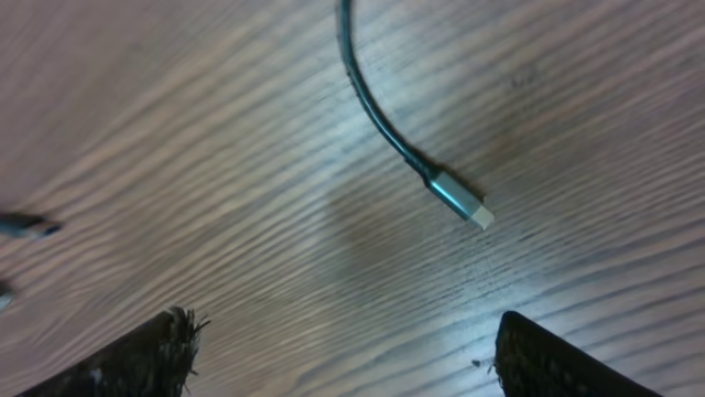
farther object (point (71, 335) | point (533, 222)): point (71, 335)
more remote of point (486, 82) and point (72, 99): point (72, 99)
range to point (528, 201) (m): 0.15
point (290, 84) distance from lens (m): 0.16
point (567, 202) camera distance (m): 0.15
